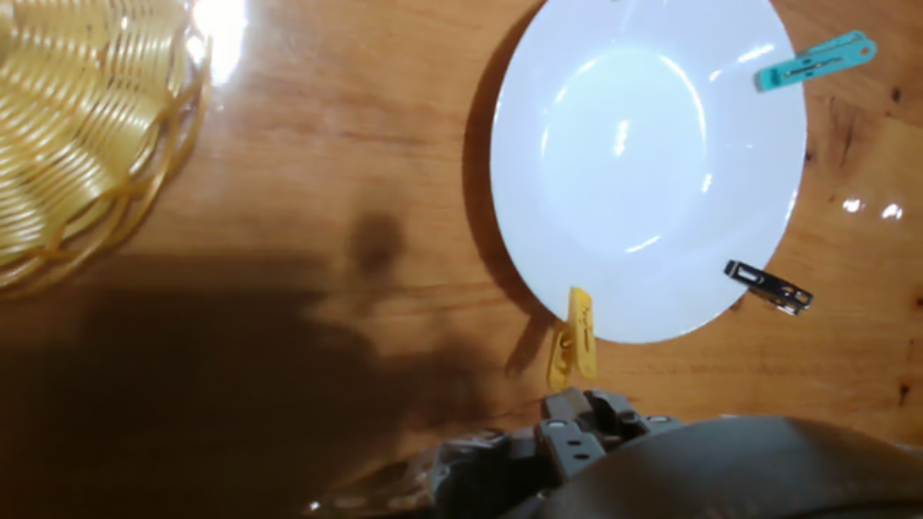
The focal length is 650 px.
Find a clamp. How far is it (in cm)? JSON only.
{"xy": [573, 336], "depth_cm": 32.5}
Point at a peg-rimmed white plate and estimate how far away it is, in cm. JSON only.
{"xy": [651, 165], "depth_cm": 37.5}
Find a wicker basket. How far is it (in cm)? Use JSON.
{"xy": [80, 123], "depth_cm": 25.2}
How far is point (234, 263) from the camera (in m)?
0.30
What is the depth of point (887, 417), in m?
0.52
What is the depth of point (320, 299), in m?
0.32
